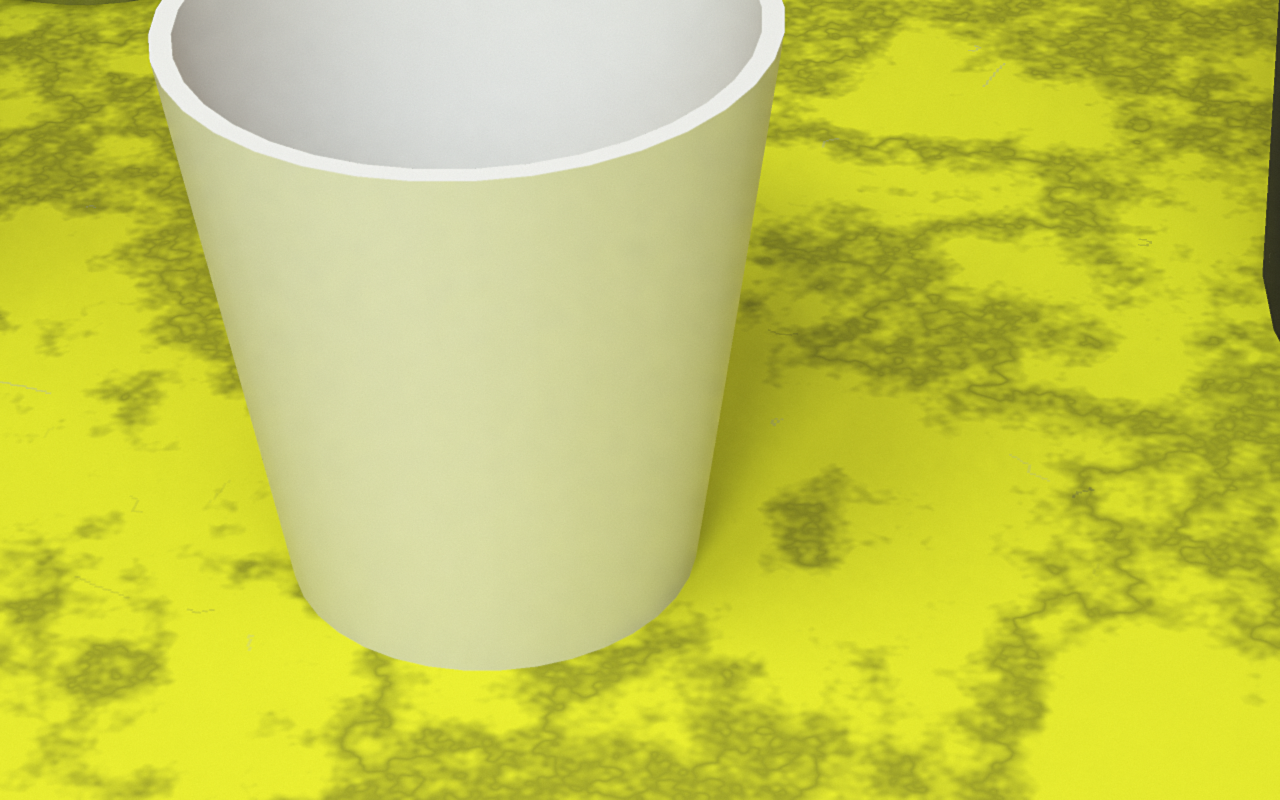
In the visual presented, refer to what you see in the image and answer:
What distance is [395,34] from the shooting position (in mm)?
516

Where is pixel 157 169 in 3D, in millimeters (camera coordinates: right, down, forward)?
(-85, -40, 620)

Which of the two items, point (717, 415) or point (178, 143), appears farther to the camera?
point (717, 415)

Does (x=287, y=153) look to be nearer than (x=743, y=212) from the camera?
Yes

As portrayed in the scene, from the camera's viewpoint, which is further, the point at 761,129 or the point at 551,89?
the point at 551,89

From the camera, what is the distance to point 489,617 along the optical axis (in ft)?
1.617

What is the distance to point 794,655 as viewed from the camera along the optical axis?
50.2cm

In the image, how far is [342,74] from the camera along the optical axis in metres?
0.514

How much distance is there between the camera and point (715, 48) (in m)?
0.498

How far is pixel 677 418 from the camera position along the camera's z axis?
0.485m

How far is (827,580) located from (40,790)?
0.118 m

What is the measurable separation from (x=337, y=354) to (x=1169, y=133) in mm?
211

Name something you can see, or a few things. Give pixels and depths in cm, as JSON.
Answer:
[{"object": "cup", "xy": [480, 310], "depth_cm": 45.5}]

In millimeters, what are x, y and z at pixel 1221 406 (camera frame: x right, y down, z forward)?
(91, 1, 552)

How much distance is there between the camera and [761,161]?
1.578 ft

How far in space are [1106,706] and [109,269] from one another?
19.5 cm

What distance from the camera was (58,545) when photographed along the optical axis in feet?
1.730

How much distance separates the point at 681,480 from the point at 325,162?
79 millimetres
